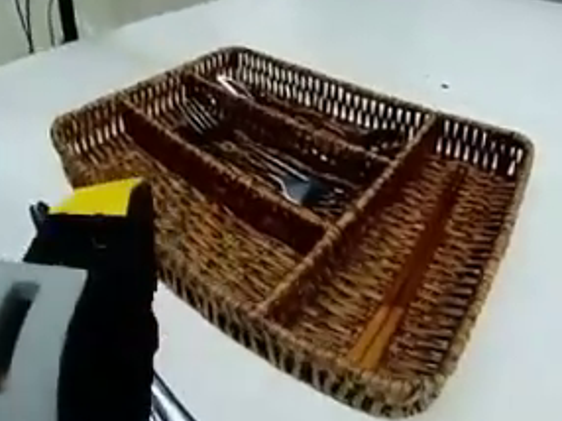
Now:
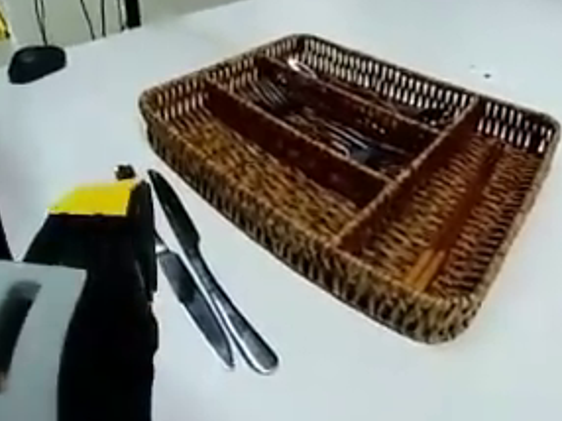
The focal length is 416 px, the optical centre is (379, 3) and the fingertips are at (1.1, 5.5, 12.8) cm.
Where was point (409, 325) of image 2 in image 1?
[363, 403]
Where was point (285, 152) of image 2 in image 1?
[212, 188]
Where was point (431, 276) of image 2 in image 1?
[386, 341]
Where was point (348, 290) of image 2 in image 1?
[286, 361]
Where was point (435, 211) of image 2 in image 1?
[389, 255]
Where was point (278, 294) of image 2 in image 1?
[207, 360]
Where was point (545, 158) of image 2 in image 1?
[517, 185]
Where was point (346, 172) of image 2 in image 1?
[279, 215]
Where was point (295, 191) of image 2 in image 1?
[223, 235]
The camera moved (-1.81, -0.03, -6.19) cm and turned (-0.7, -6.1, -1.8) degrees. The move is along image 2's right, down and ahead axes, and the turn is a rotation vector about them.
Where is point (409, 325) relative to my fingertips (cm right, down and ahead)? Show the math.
Same point in image 1: (363, 403)
Lens distortion: too large to triangulate
Depth by eye ≈ 20.0 cm
Right of the camera ≈ 1.8 cm
Down from the camera ≈ 19.9 cm
From the fingertips = (right, down, depth) − fingertips = (1.8, 19.9, 20.0) − (1.1, 5.5, 12.8) = (0.7, 14.4, 7.2) cm
Is that point where the fingertips would close? no
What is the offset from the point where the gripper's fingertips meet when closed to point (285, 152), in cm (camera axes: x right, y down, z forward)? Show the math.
Same point in image 1: (212, 188)
Lens distortion: too large to triangulate
Depth by eye ≈ 35.9 cm
Right of the camera ≈ -8.7 cm
Down from the camera ≈ 13.7 cm
From the fingertips = (right, down, depth) − fingertips = (-8.7, 13.7, 35.9) − (1.1, 5.5, 12.8) = (-9.8, 8.2, 23.1) cm
Is that point where the fingertips would close? no
